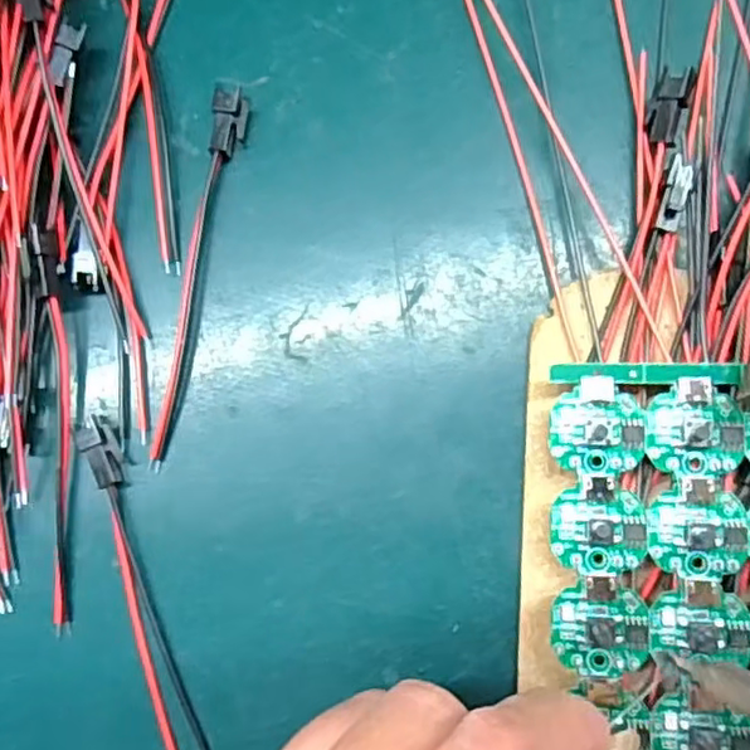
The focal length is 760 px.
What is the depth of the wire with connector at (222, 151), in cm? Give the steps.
Edges: (229, 86), (163, 458)
Physical size ~ 9.9 cm
Apparent size = sqrt((229 - 163)**2 + (458 - 86)**2) = 378 px
Distance = focal length * physical size / apparent size = 760 * 9.9 / 378 = 19.9 cm
